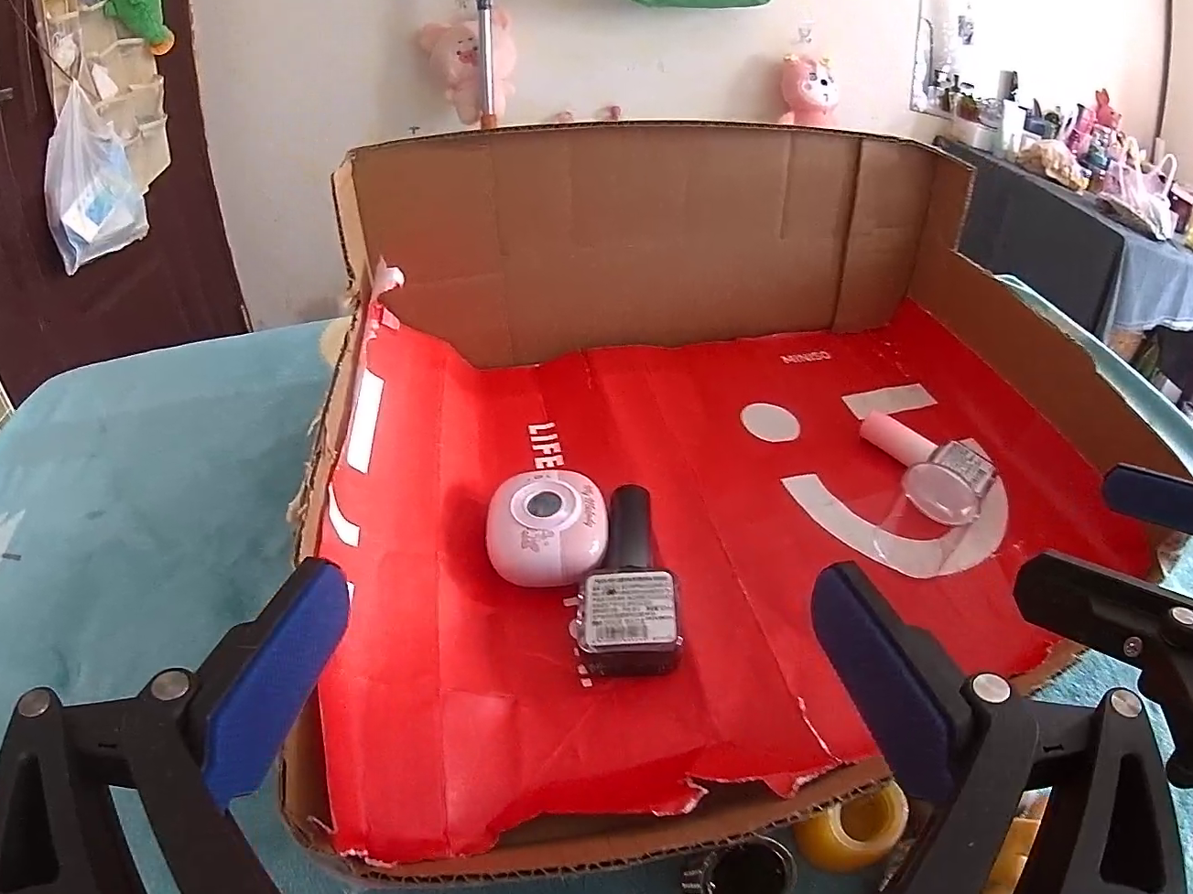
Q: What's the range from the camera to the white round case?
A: 20.1 cm
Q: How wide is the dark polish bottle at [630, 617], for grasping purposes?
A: 3.2 cm
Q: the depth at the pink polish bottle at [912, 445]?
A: 24.7 cm
